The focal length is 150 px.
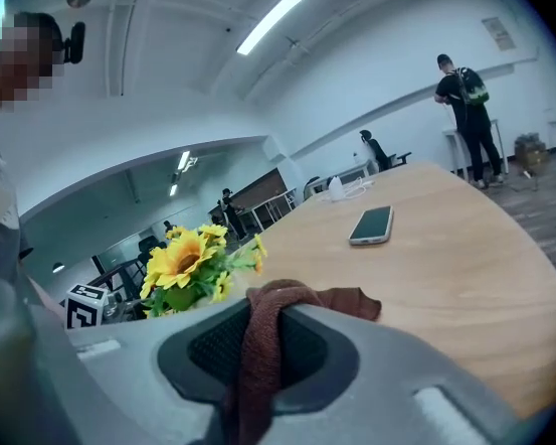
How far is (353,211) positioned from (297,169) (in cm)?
324.7

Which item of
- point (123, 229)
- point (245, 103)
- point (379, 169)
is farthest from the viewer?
point (123, 229)

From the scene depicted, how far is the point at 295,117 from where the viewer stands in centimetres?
281.0

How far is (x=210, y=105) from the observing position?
223.9 cm

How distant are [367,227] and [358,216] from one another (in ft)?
0.37

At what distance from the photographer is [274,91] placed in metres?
2.68

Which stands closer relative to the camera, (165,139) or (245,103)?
(165,139)

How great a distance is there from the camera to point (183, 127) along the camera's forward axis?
6.193 ft

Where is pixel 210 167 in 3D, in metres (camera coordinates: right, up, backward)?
(-2.475, 2.056, -5.125)

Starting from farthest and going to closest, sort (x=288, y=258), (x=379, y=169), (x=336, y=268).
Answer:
1. (x=379, y=169)
2. (x=288, y=258)
3. (x=336, y=268)

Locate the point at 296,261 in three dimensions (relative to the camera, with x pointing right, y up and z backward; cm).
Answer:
(4.4, -9.2, -35.4)

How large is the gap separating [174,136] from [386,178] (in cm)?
259.2

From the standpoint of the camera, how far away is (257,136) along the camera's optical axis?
118.45 inches

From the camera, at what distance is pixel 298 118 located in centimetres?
278.8

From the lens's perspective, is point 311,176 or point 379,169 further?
point 311,176

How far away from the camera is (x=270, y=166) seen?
381.1cm

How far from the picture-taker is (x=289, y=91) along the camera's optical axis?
2.55 metres

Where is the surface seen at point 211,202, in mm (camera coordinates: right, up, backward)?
(-2511, 753, -5404)

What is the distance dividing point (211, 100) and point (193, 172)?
3.50 m

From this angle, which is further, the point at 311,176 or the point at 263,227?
the point at 263,227

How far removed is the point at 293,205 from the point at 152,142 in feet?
10.30

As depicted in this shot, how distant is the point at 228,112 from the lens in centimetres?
251.3

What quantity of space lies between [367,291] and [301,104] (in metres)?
3.46
